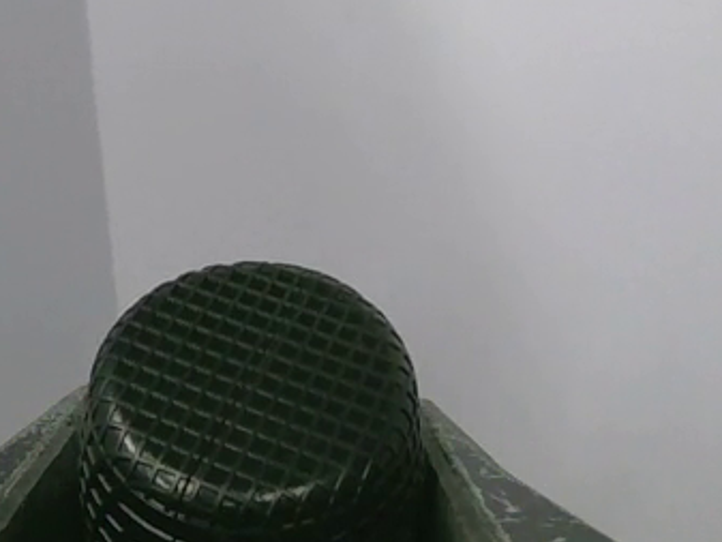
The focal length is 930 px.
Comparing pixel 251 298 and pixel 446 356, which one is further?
pixel 446 356

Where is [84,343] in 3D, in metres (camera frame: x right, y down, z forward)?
(-0.277, 0.073, 0.908)

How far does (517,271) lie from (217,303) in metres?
0.61

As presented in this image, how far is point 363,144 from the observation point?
73.7cm

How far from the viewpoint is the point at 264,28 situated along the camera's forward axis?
2.425 ft

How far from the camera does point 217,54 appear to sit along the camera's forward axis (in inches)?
30.23

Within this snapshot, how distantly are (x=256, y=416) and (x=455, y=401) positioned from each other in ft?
2.27

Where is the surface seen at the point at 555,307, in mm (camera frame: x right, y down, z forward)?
(147, 28, 715)

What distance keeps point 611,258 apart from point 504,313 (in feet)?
0.32

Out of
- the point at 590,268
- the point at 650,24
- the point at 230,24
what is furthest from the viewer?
the point at 230,24

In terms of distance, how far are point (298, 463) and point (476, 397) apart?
26.97 inches

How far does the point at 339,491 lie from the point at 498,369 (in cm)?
66.3

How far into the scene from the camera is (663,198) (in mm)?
648

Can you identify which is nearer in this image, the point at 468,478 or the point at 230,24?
the point at 468,478

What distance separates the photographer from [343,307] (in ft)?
0.40

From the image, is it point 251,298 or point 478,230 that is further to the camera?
point 478,230

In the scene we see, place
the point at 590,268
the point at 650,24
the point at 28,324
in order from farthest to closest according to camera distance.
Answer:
the point at 28,324 > the point at 590,268 > the point at 650,24

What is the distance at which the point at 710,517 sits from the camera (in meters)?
0.72

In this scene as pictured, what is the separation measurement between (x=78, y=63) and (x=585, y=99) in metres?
0.45

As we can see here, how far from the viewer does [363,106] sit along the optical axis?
0.72 m

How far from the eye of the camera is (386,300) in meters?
0.78

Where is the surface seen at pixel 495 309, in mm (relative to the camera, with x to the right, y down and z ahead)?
(105, 31, 738)

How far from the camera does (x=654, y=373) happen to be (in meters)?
0.70
